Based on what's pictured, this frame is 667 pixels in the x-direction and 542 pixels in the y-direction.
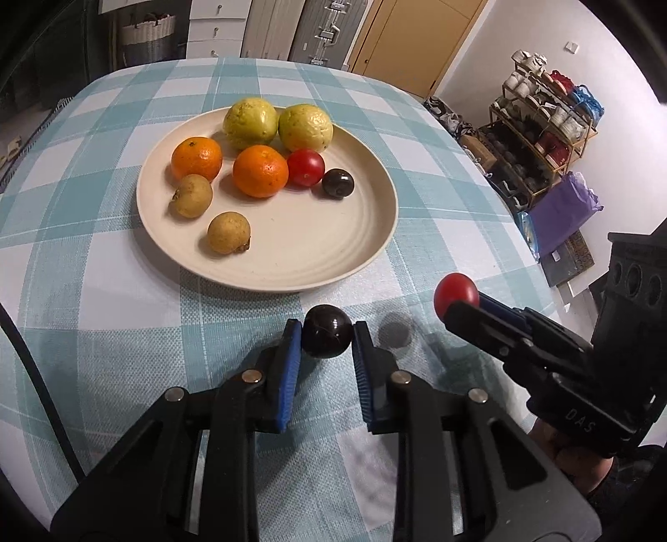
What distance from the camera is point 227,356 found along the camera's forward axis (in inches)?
4.96

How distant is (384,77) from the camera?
1887 millimetres

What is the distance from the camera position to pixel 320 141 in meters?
0.20

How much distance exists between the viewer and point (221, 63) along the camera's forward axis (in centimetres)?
32.5

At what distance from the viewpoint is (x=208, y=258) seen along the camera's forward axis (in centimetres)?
14.5

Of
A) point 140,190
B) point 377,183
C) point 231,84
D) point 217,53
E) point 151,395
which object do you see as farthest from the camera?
point 217,53

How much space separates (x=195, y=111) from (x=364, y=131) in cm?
21.2

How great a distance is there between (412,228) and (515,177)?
1.62 metres

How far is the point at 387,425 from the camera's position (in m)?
0.07

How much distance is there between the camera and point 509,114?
3.841 feet

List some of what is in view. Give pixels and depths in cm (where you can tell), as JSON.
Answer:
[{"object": "red tomato", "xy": [306, 166], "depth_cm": 18.4}, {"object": "cream plate", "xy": [325, 249], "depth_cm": 17.8}, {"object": "shoe rack", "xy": [537, 137]}, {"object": "dark plum", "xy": [337, 182], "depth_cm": 19.2}]

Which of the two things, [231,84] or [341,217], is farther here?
[231,84]

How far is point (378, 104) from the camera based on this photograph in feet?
1.22

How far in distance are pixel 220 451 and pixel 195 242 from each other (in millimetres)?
132

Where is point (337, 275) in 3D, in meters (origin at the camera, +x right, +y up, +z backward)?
(0.006, -0.008, -0.151)

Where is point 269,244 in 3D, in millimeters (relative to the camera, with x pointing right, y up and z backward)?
(-38, 11, -167)

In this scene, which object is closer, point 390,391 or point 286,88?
point 390,391

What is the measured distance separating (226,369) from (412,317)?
129 millimetres
